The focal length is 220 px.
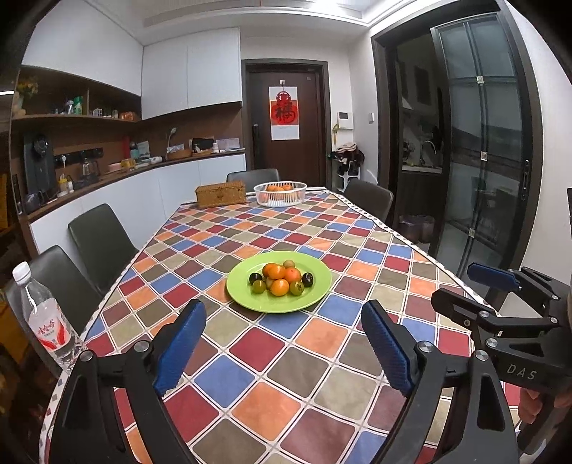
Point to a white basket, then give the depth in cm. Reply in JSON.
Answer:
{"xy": [281, 194], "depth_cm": 98.5}

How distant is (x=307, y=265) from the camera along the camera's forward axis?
1.650 feet

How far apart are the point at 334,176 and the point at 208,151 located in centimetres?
141.2

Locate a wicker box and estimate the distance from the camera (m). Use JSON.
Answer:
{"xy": [220, 194], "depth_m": 1.038}

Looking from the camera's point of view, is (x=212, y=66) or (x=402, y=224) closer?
(x=212, y=66)

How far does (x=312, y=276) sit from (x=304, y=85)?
8.376 feet

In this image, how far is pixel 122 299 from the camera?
0.41 metres

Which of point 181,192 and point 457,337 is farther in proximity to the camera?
point 181,192

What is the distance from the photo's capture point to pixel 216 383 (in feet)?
0.82

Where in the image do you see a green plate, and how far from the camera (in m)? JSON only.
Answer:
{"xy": [315, 285], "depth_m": 0.433}

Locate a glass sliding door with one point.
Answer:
(482, 142)

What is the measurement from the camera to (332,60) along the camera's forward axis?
1.85 m

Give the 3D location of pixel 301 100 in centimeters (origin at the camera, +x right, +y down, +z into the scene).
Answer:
(21.4, -166.1, 218.4)

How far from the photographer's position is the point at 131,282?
1.556ft

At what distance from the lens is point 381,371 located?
0.823 feet

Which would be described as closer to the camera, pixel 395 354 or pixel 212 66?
pixel 395 354

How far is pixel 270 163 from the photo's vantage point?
2445 mm

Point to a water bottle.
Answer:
[44,317]

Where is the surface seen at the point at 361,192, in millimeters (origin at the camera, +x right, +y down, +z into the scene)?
(356, -226, 939)

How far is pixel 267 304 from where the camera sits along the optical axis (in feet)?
1.28

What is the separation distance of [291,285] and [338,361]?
0.580 feet

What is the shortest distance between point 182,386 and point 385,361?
0.29 meters
